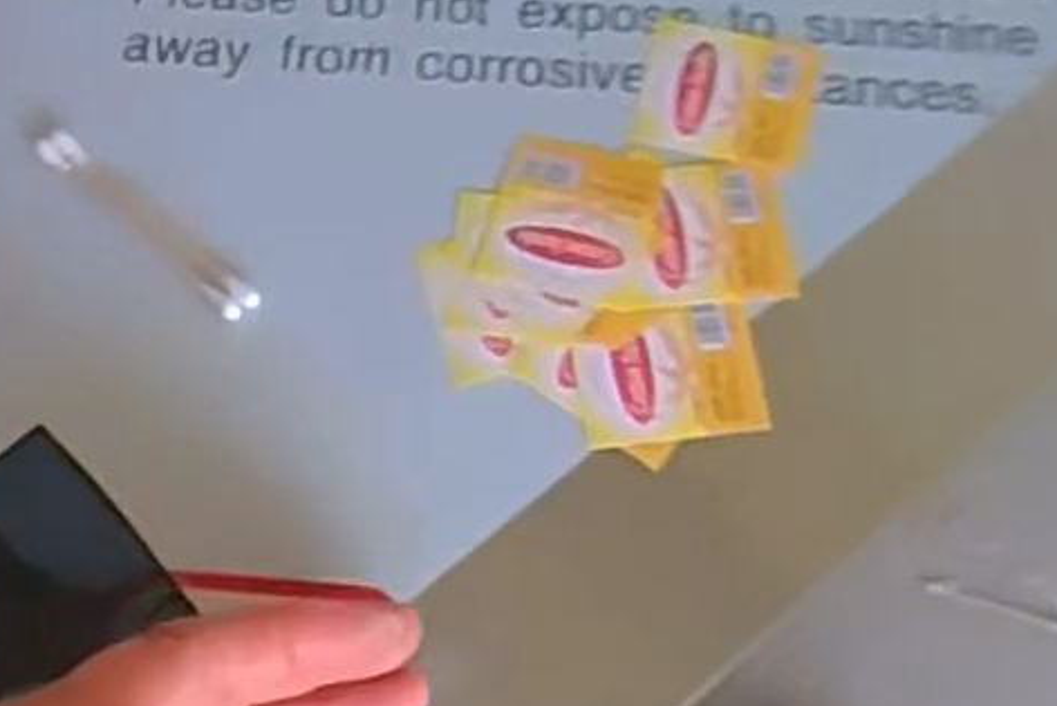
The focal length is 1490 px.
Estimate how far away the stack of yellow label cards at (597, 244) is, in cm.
37.6
